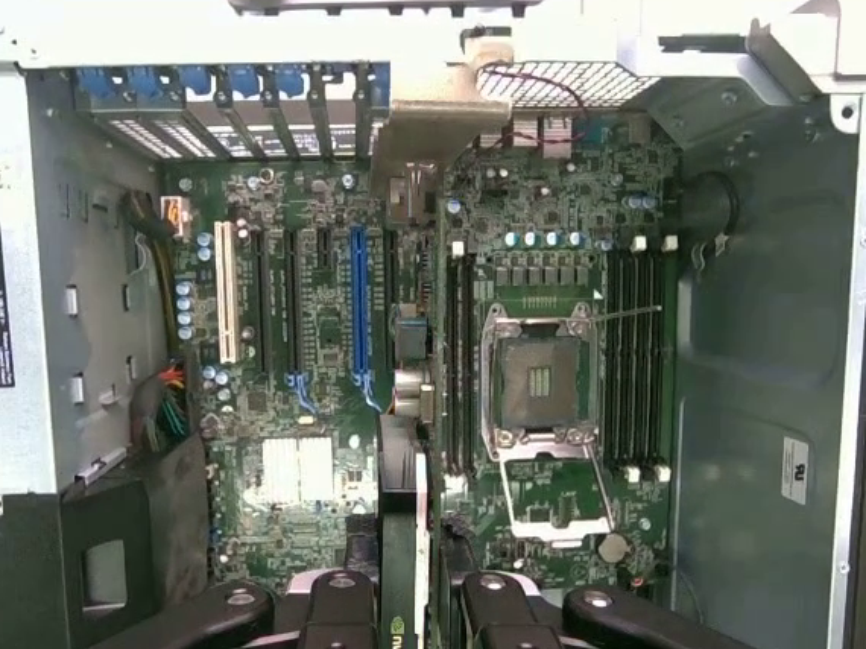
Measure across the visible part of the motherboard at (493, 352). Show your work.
Physical size: about 31.0 cm
Endpoints: (187, 359), (672, 349)
Apparent size = sqrt((672 - 187)^2 + (359 - 349)^2) = 485 px
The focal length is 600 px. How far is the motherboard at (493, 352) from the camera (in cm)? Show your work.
Depth = focal length * physical size / apparent size = 600 * 31.0 / 485 = 38.4 cm
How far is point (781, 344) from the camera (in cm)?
29.0
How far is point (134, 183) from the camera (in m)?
0.328
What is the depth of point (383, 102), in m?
0.265
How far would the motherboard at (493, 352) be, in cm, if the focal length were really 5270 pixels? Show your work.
Depth = focal length * physical size / apparent size = 5270 * 31.0 / 485 = 336.8 cm
